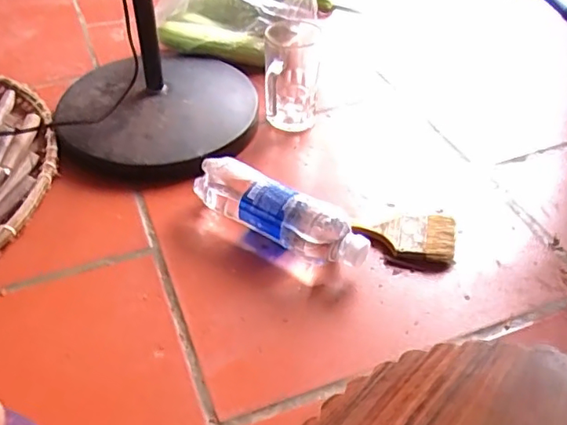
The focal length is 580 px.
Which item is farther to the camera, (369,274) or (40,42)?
(40,42)

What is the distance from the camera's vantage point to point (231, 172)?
0.655 meters

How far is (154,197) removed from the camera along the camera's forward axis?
0.690m

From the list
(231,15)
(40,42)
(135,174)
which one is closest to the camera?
(135,174)

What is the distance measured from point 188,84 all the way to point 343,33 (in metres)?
0.278

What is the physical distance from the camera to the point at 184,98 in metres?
0.773

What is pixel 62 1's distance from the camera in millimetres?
1121

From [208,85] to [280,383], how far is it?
46.8 centimetres

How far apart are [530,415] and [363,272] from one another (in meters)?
0.388

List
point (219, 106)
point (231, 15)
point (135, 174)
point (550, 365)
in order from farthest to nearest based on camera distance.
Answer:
point (231, 15), point (219, 106), point (135, 174), point (550, 365)

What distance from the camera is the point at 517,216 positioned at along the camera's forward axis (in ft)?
2.228

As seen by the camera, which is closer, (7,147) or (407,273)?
(407,273)

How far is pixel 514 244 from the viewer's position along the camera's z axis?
0.653 m

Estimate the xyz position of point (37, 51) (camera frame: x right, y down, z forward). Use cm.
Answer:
(-41.7, -27.3, 97.0)

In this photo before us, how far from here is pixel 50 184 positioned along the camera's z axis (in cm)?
69.2

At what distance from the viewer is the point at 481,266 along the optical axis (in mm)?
626

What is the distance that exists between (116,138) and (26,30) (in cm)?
45.5

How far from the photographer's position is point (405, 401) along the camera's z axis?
246mm

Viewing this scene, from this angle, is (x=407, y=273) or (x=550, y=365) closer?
(x=550, y=365)

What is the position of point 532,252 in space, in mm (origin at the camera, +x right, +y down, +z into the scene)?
(275, 44, 640)

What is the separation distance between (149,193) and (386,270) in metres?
0.295

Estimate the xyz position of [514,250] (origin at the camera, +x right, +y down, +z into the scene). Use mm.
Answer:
(260, 43, 650)

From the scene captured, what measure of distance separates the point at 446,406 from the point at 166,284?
0.403 m
